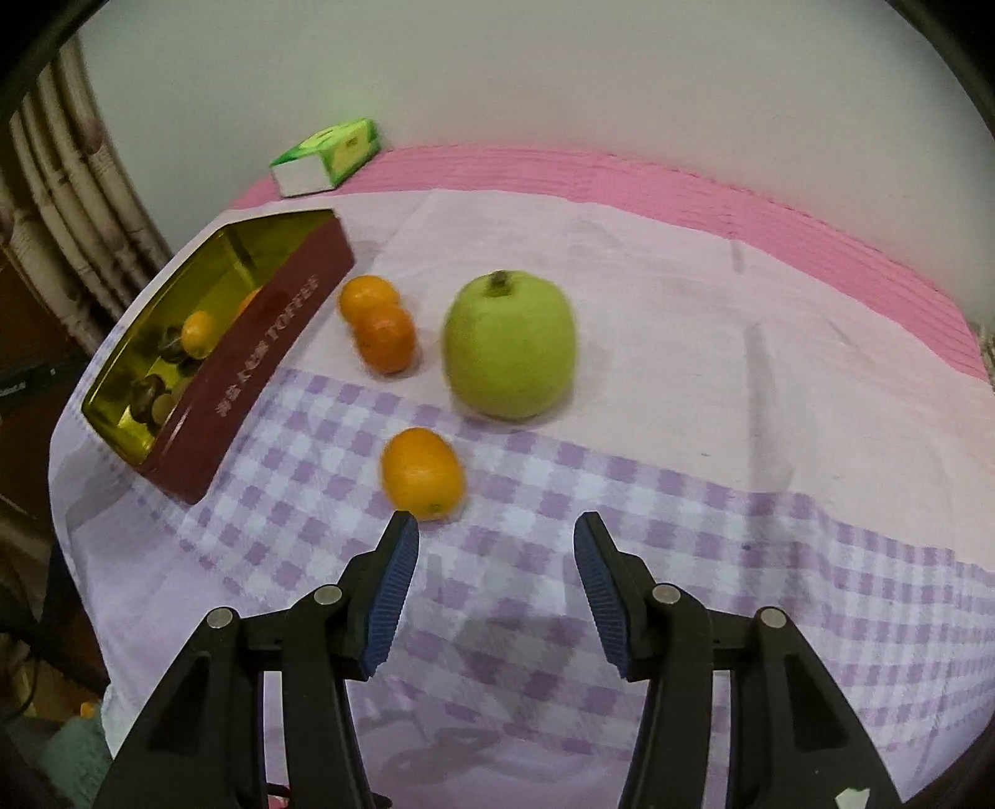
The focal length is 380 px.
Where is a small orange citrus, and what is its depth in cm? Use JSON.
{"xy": [423, 481], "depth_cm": 14.6}
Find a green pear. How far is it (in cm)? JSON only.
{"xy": [509, 341], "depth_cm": 15.0}
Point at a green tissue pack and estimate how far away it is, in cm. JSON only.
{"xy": [319, 164], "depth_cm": 34.5}
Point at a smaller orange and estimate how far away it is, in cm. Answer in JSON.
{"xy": [364, 293], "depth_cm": 20.9}
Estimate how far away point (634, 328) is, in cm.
21.6
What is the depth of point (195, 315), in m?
0.221
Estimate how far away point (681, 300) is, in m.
0.226
